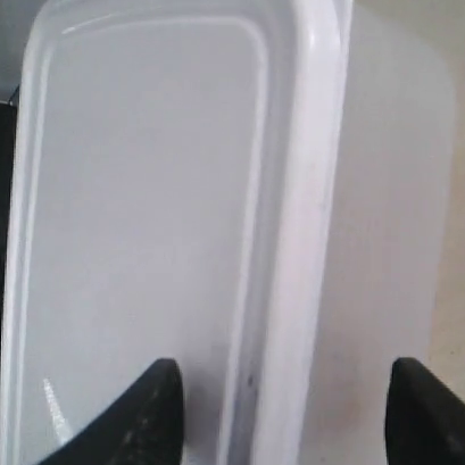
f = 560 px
1. In the gripper's camera frame: up or down to point at the container near [154, 204]?
up
2. How far must the jaws travel forward to reach the level of the container near [154, 204]? No need to be exact.
3 cm
3. In this wrist-cam shot, is the container near [154, 204] on the left or the right side of the fingers?
left
